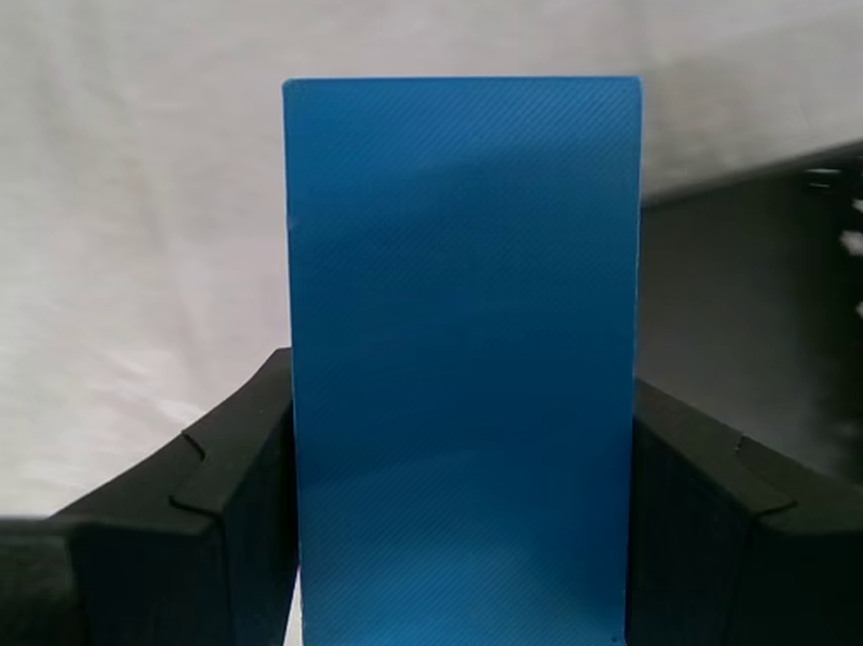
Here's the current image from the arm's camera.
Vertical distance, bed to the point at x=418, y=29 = 0 inches
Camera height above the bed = 9 inches
